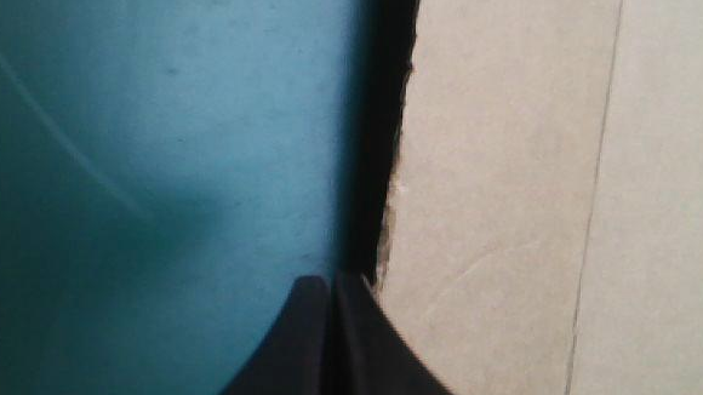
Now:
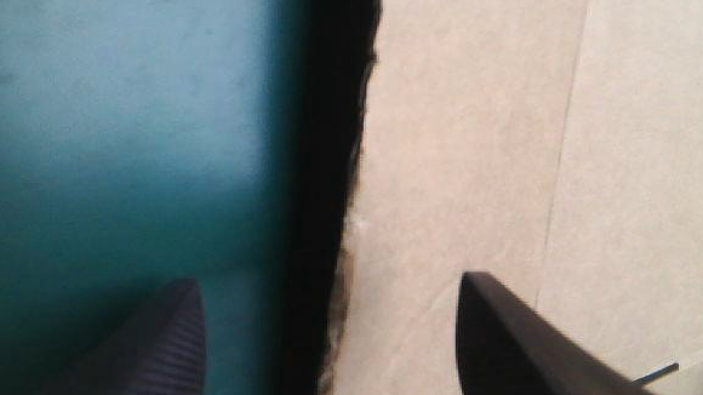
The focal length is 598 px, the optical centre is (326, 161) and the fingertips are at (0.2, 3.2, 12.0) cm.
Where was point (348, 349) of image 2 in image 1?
[391, 284]
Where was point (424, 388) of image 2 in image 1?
[461, 340]
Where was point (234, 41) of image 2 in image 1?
[317, 59]
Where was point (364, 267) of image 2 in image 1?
[404, 222]
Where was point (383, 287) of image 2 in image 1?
[421, 243]
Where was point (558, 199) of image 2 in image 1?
[597, 210]
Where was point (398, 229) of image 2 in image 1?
[433, 199]
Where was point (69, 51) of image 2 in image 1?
[211, 57]
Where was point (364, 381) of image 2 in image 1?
[405, 315]
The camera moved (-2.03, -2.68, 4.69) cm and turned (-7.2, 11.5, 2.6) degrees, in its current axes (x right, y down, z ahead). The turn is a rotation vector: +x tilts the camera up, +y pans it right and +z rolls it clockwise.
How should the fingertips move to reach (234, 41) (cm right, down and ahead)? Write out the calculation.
In image 1: (317, 59)
Lens distortion: small
Without the rotation = (317, 59) rotated by (7.2, -11.5, -2.6) degrees = (186, -21)
Shift in y = -21 - 41 = -62 px
Pixels from centre = -21 - 161 = -182 px
Depth = (focal length * move down - pixels from centre * move ahead) / shift = (598 * (-2.68) - (-182) * 4.69) / (-62) = (-1602.64 - (-853.58)) / (-62) = -749.06 / (-62) = 12.1 cm
Right of the camera = (x - centre x) * depth / focal length = (234 - 326) * 12.1 / 598 = -1.9 cm
Down from the camera = (y - centre y) * depth / focal length = (41 - 161) * 12.1 / 598 = -2.4 cm
Offset = (right, down, depth) - fingertips = (-1.9, -2.4, 12.1) - (0.2, 3.2, 12.0) = (-2.1, -5.6, 0.1) cm
Between the fingers? no
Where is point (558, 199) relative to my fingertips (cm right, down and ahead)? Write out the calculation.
In image 1: (597, 210)
Lens distortion: small
Without the rotation = (597, 210) rotated by (7.2, -11.5, -2.6) degrees = (463, 125)
Shift in x = 463 - 558 = -95 px
Pixels from centre = 463 - 326 = 137 px
Depth = (focal length * move right - pixels from centre * move ahead) / shift = (598 * (-2.03) - 137 * 4.69) / (-95) = (-1213.94 - 642.53) / (-95) = -1856.47 / (-95) = 19.5 cm
Right of the camera = (x - centre x) * depth / focal length = (558 - 326) * 19.5 / 598 = 7.6 cm
Down from the camera = (y - centre y) * depth / focal length = (199 - 161) * 19.5 / 598 = 1.2 cm
Offset = (right, down, depth) - fingertips = (7.6, 1.2, 19.5) - (0.2, 3.2, 12.0) = (7.4, -2.0, 7.5) cm
Between the fingers? no
